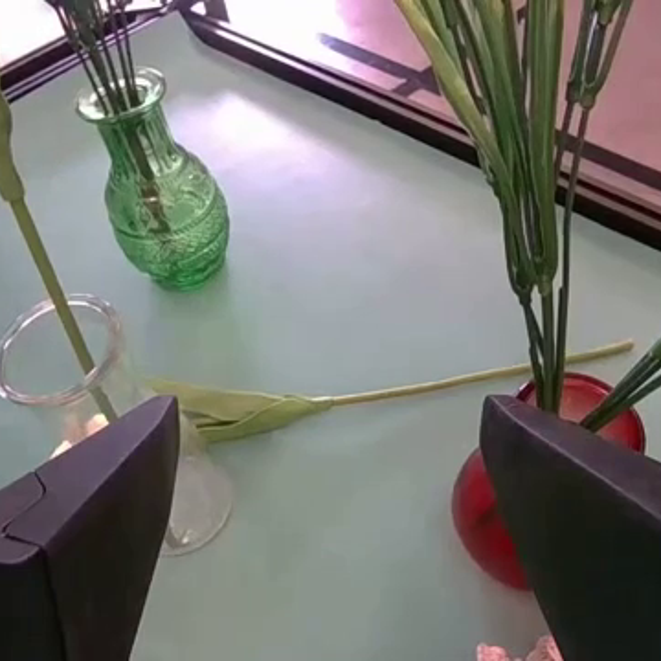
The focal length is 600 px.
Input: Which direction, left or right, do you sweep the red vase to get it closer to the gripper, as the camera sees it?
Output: left
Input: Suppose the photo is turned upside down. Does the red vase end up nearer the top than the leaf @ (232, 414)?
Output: yes
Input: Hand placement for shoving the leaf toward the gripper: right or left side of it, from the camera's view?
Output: left
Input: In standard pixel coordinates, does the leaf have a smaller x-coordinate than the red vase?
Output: yes
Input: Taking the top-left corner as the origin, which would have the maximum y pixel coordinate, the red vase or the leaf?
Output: the red vase
